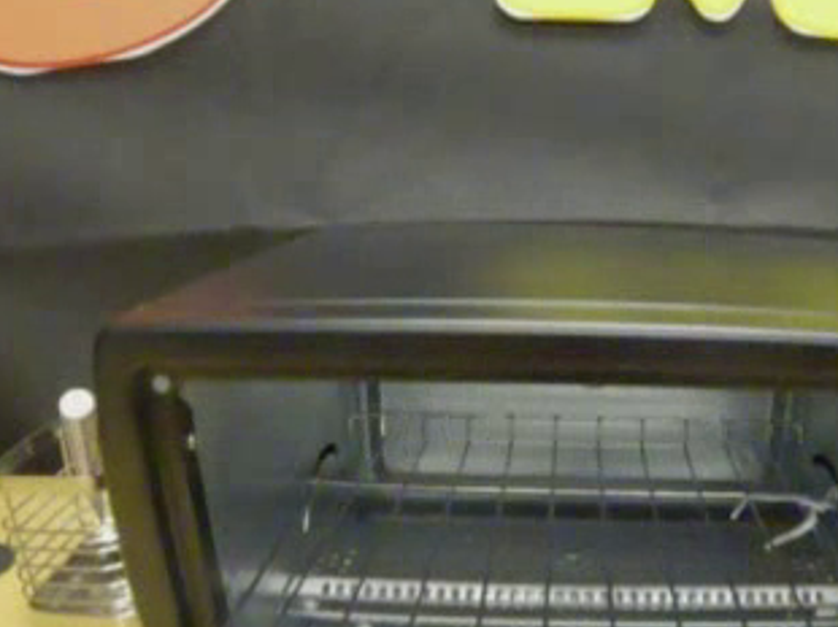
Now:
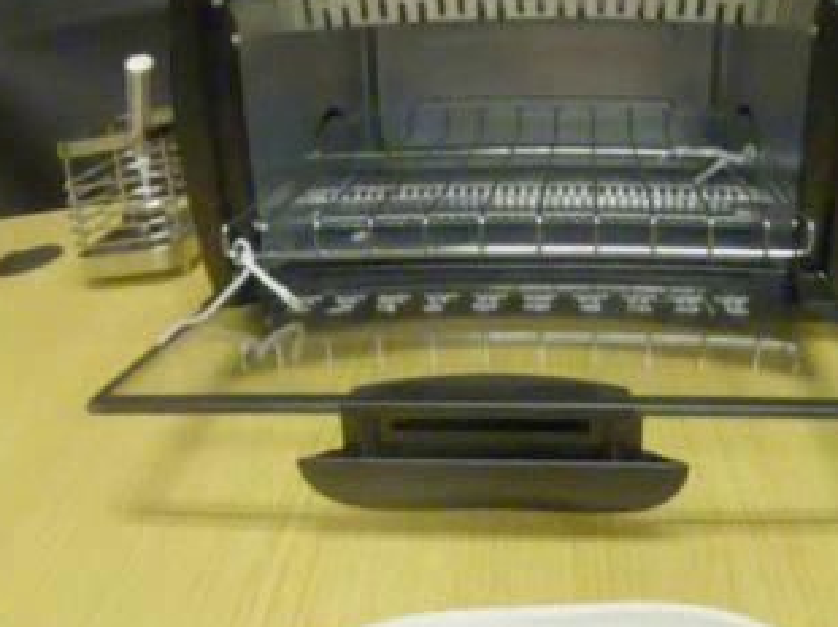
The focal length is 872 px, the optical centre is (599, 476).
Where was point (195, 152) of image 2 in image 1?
[149, 568]
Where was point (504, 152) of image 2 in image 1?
[540, 487]
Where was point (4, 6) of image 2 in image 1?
out of view
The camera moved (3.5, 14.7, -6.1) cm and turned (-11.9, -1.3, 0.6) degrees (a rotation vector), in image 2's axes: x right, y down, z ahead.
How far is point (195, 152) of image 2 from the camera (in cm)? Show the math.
Same point in image 1: (149, 568)
Lens distortion: too large to triangulate
Estimated depth ≈ 32.0 cm
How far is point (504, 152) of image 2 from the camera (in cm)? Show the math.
Same point in image 1: (540, 487)
Lens distortion: too large to triangulate
Estimated depth ≈ 51.2 cm
